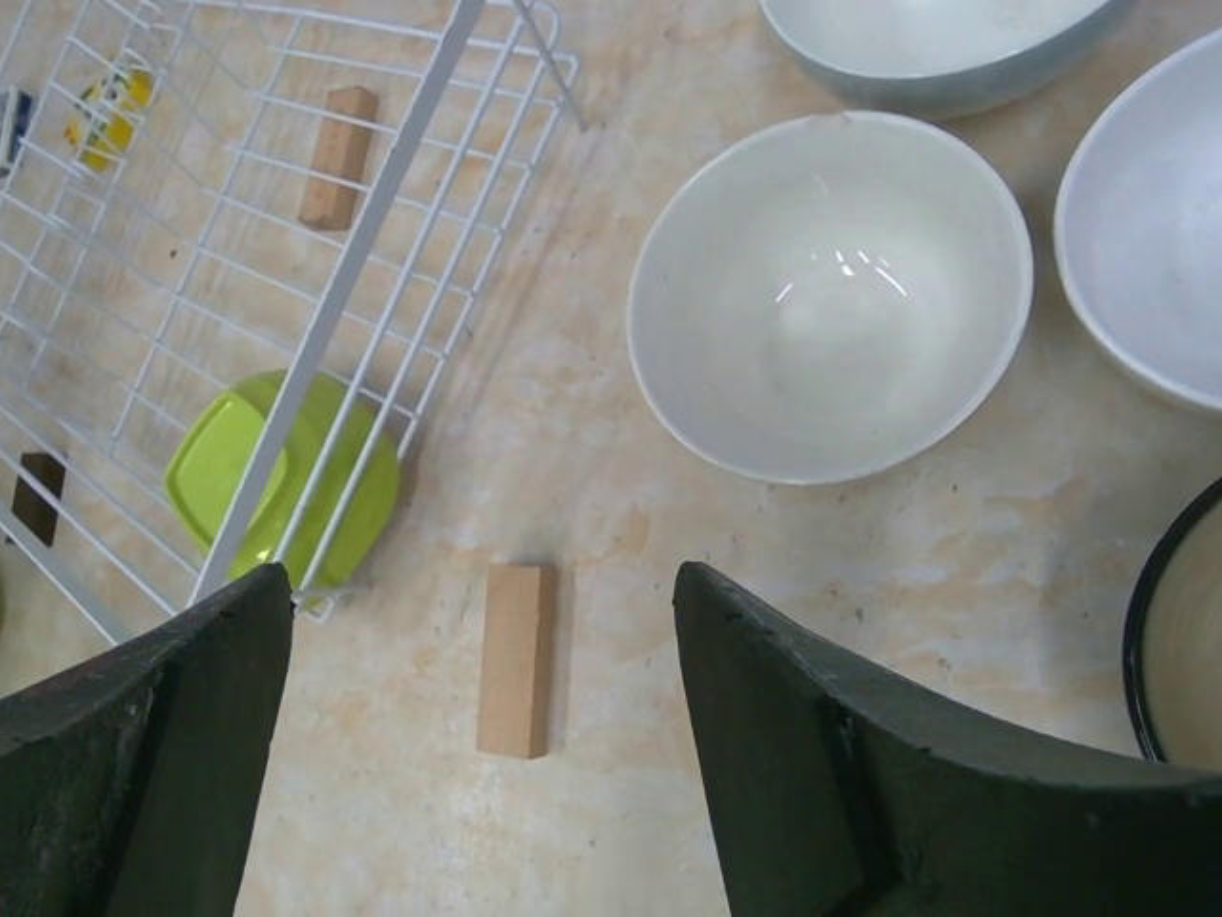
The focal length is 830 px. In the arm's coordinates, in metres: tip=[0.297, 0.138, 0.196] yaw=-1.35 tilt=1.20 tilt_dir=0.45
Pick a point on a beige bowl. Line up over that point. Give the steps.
Beige bowl: at (1221, 612)
Going straight down, the gripper lands at: (745, 637)
Gap right in the image ≈ 0.132 m
Gap up in the image ≈ -0.001 m
Image right, in the arm's axes = (cos(yaw), sin(yaw)) = (cos(-1.35), sin(-1.35)) = (0.219, -0.976)
Image up, in the arm's axes = (-sin(yaw), cos(yaw)) = (0.976, 0.219)
Move = gap right × image right + gap up × image up = 0.132 × (0.219, -0.976) + (-0.001) × (0.976, 0.219) = (0.028, -0.129) m
New position = tip + move = (0.297, 0.138) + (0.028, -0.129) = (0.325, 0.009) m
Length of the move = √(0.028² + (-0.129)²) = 0.132 m
Already lined up (within 0.02 m)? 0.132 ≥ 0.02, so no
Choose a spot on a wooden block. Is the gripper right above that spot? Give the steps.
Wooden block: at (518, 629)
Going straight down, the gripper lands at: (745, 637)
Gap right in the image ≈ -0.087 m
Gap up in the image ≈ 0.005 m
Image right, in the arm's axes = (cos(yaw), sin(yaw)) = (cos(-1.35), sin(-1.35)) = (0.219, -0.976)
Image up, in the arm's axes = (-sin(yaw), cos(yaw)) = (0.976, 0.219)
Move = gap right × image right + gap up × image up = -0.087 × (0.219, -0.976) + 0.005 × (0.976, 0.219) = (-0.014, 0.086) m
New position = tip + move = (0.297, 0.138) + (-0.014, 0.086) = (0.283, 0.224) m
Length of the move = √((-0.014)² + 0.086²) = 0.087 m
Lined up (within 0.02 m)? 0.087 ≥ 0.02, so no
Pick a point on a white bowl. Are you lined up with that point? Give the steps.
White bowl: at (833, 287)
Going straight down, the gripper lands at: (745, 637)
Gap right in the image ≈ 0.045 m
Gap up in the image ≈ 0.125 m
Image right, in the arm's axes = (cos(yaw), sin(yaw)) = (cos(-1.35), sin(-1.35)) = (0.219, -0.976)
Image up, in the arm's axes = (-sin(yaw), cos(yaw)) = (0.976, 0.219)
Move = gap right × image right + gap up × image up = 0.045 × (0.219, -0.976) + 0.125 × (0.976, 0.219) = (0.132, -0.017) m
New position = tip + move = (0.297, 0.138) + (0.132, -0.017) = (0.429, 0.121) m
Length of the move = √(0.132² + (-0.017)²) = 0.133 m
Lined up (within 0.02 m)? 0.133 ≥ 0.02, so no
